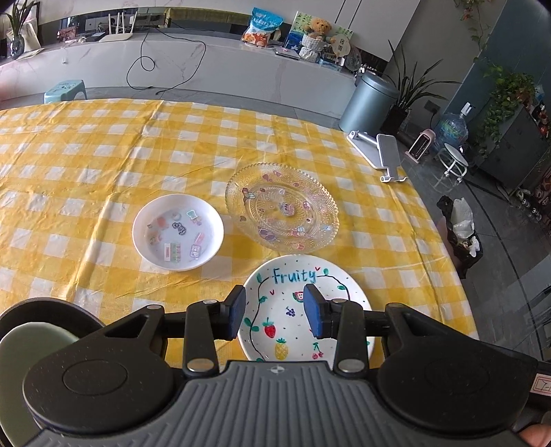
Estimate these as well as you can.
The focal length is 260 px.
The distance from the camera to point x=271, y=260 is 253 mm.
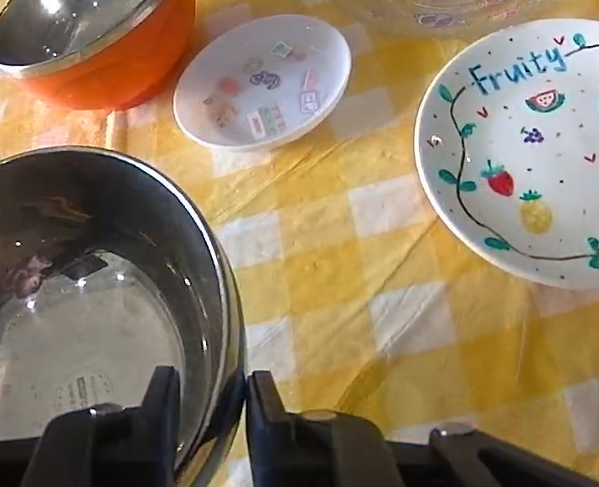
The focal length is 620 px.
The distance from the camera to point x=548, y=261 is 218 mm.
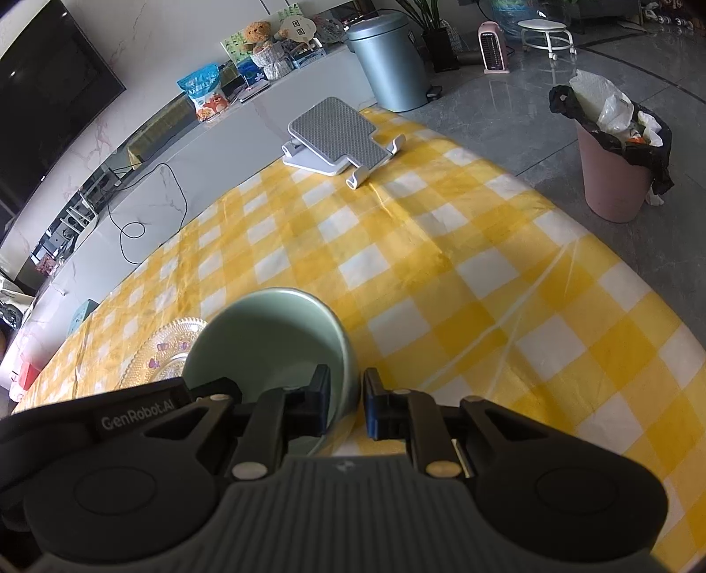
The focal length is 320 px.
The distance from the camera to point x=131, y=182 is 1187 mm.
